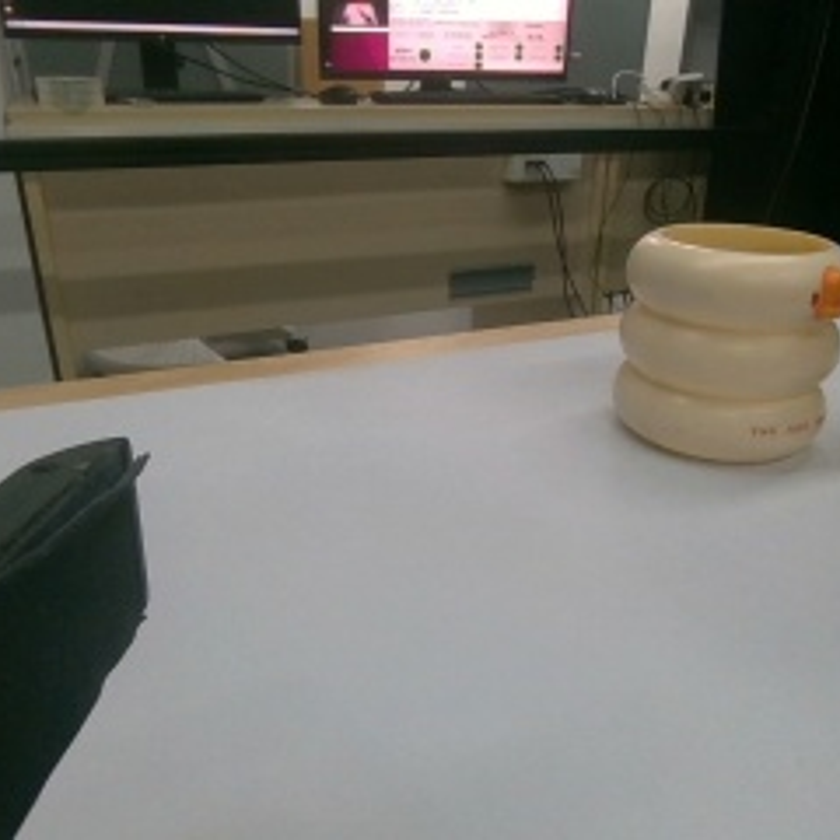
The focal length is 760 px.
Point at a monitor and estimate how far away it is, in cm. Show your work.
Location: (432, 43)
Opposite edges: (320, 43), (568, 43)
Size in the image = 568 − 320 = 248 px
Actual size ≈ 61.0 cm
Depth = focal length × actual size / size in the image = 760 × 61.0 / 248 = 186.9 cm
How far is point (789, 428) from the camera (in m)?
0.353
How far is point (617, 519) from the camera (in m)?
0.315
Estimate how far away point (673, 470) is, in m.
0.358
